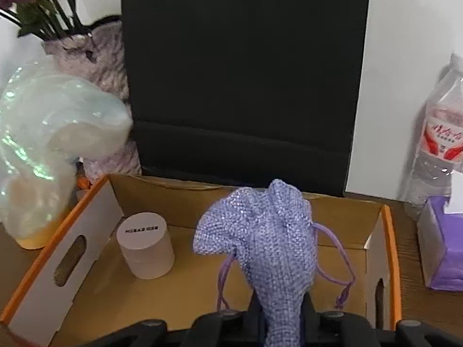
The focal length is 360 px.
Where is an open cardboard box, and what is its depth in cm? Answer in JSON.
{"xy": [89, 223], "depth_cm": 36.7}
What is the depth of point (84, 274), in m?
0.36
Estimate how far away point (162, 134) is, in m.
0.39
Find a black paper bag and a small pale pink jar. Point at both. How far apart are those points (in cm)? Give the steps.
Black paper bag: at (246, 61), depth ≈ 31.1 cm
Small pale pink jar: at (145, 247), depth ≈ 33.7 cm
Gap across the image ≈ 20.5 cm
Depth gap = 33.7 - 31.1 = 2.6 cm
Straight-line distance = √(gap across the image² + depth gap²) = √(20.5² + 2.6²) = 20.7 cm
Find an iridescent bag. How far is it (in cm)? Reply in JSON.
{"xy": [27, 152], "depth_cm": 11.2}
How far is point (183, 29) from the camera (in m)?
0.30
